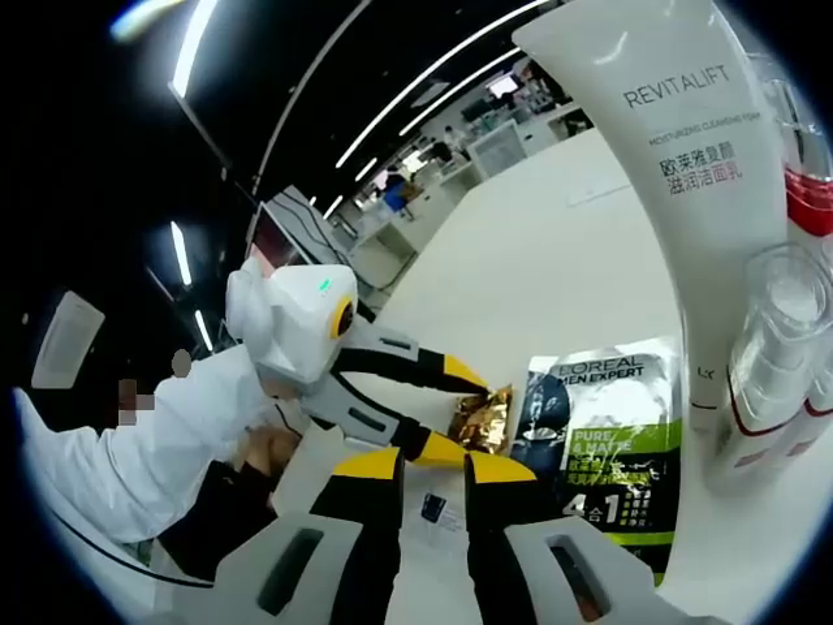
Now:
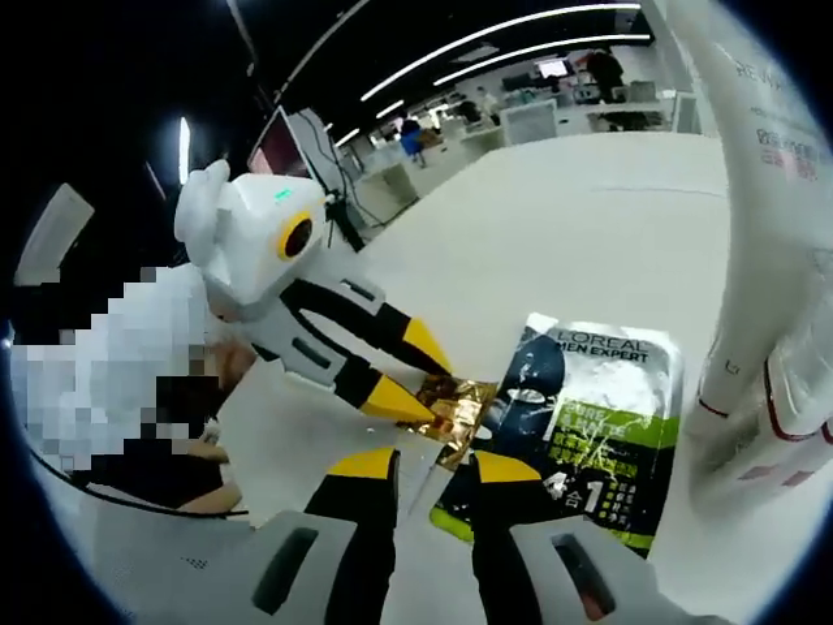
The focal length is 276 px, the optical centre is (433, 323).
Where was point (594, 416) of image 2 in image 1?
[601, 437]
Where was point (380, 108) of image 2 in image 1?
[357, 171]
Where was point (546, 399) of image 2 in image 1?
[557, 433]
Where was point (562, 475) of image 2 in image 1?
[582, 496]
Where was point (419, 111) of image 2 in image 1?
[394, 164]
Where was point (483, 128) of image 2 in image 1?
[456, 166]
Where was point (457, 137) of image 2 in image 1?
[435, 182]
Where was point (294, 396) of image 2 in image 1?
hidden
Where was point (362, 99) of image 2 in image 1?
[337, 166]
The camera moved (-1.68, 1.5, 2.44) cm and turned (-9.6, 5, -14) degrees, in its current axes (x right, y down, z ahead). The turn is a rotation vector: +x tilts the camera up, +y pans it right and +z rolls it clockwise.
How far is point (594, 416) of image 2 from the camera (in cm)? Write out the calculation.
In image 1: (601, 437)
Lens distortion: too large to triangulate
Estimated depth ≈ 12.8 cm
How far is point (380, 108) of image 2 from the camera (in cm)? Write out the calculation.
In image 1: (357, 171)
Lens distortion: too large to triangulate
Estimated depth ≈ 367.6 cm
